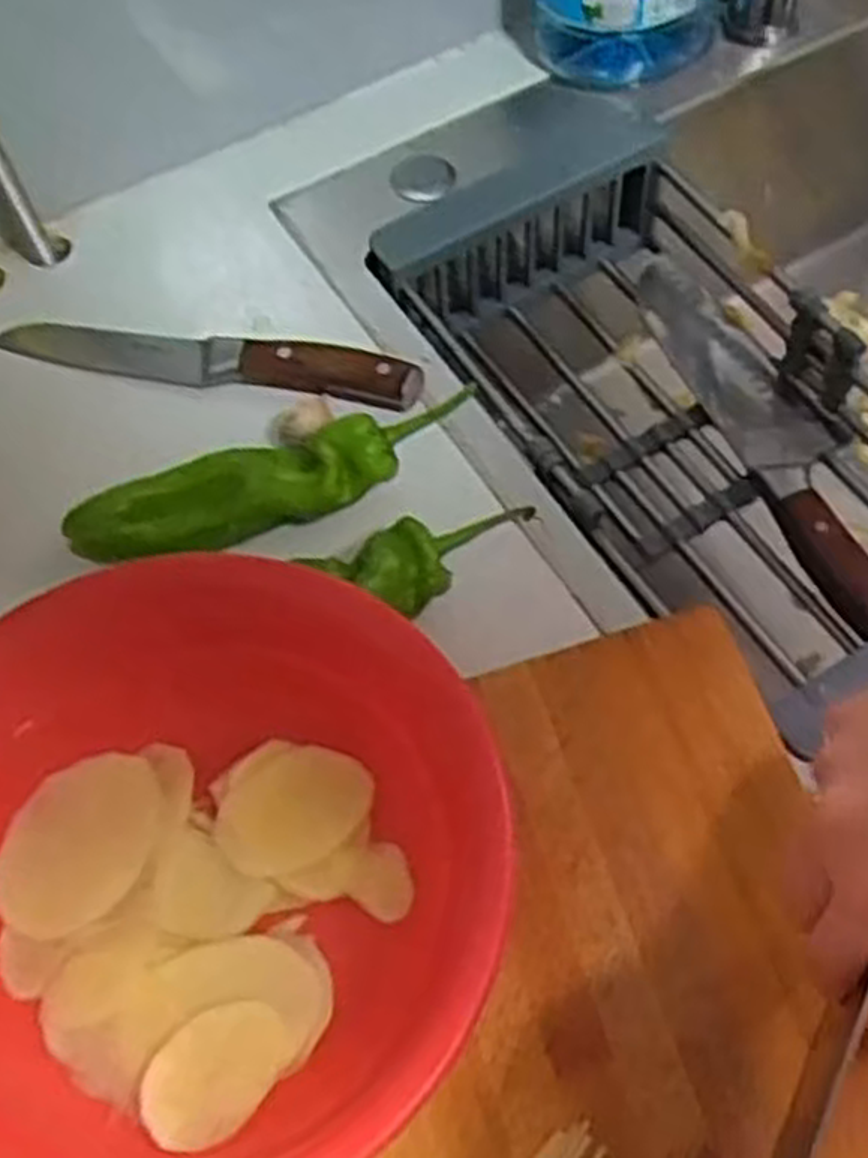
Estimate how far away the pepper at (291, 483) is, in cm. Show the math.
Edge pixels: (61, 522), (473, 391)
Real size: about 20.0 cm
Size in pixels = sqrt((473 - 61)^2 + (522 - 391)^2) = 432 px
Focal length: about 1160 px
Distance from the camera = focal length * real size / size in pixels = 1160 * 20.0 / 432 = 53.7 cm
